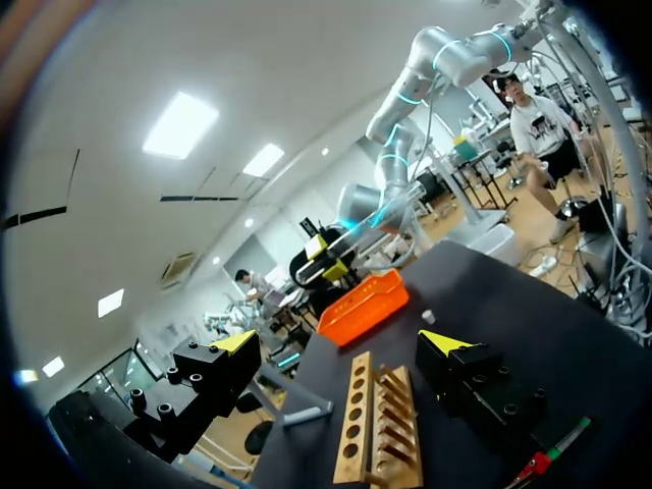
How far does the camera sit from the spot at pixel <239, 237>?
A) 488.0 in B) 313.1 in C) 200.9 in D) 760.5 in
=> C
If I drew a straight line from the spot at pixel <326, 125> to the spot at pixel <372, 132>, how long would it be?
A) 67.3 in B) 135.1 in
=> B
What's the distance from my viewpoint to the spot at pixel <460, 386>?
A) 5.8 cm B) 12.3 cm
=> A
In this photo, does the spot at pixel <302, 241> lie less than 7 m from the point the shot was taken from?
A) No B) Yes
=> B
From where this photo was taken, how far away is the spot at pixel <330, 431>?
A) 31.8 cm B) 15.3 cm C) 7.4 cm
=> A
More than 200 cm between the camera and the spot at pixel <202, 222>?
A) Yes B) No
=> A
